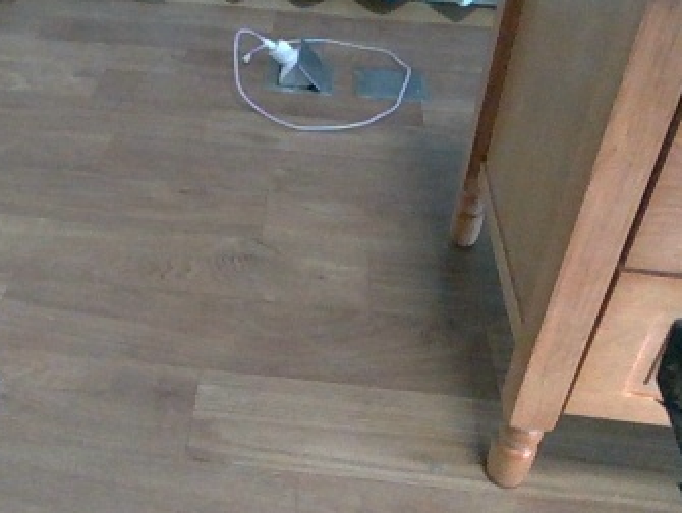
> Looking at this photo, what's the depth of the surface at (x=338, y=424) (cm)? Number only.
81.3
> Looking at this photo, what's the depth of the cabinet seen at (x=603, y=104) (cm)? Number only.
52.8
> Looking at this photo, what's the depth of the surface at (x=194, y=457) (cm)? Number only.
75.8
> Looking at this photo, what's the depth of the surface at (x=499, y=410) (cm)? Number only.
85.4
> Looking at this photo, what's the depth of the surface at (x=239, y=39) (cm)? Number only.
157.1
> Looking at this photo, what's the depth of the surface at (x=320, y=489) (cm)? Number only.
74.8
